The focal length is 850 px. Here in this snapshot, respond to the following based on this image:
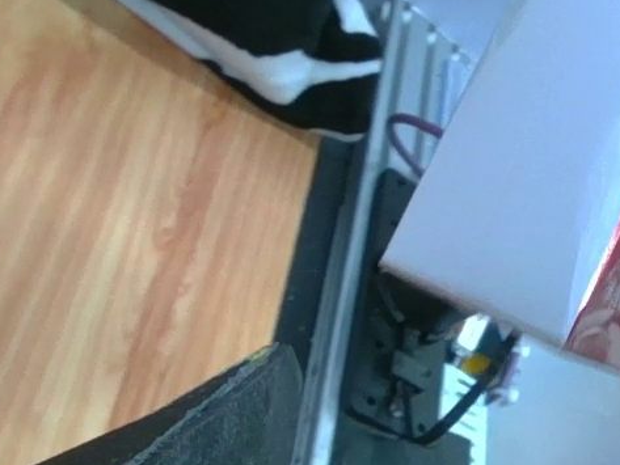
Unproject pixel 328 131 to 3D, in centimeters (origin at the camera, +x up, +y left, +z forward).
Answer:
(6.7, -1.5, 58.2)

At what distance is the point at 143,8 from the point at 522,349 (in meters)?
0.343

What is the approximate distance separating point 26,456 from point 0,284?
0.249 ft

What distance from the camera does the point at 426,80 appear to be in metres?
0.724

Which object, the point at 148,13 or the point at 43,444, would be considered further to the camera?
the point at 148,13

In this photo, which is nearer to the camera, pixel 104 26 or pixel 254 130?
pixel 104 26

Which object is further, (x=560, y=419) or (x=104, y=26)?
(x=560, y=419)

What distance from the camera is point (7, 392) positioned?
38.4cm

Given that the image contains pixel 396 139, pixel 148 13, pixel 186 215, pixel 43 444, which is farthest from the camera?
pixel 396 139

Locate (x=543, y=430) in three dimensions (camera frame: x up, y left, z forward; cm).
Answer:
(-14.4, -16.9, 59.7)

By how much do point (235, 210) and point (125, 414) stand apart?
0.479 feet

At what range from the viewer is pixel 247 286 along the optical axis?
493mm

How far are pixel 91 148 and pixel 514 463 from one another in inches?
12.81

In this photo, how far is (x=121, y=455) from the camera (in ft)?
0.333

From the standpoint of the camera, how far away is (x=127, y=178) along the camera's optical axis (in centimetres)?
47.7

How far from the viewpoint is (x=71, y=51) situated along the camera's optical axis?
49.5 centimetres

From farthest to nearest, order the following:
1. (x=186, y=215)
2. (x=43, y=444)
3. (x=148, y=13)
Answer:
(x=148, y=13)
(x=186, y=215)
(x=43, y=444)

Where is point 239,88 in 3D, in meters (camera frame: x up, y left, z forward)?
(0.090, 0.040, 0.563)

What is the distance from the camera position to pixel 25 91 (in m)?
0.463

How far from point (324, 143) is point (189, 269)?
16.3cm

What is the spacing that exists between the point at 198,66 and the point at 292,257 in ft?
0.431

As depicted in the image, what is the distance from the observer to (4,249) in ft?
1.363

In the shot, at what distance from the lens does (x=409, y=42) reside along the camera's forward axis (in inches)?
28.88
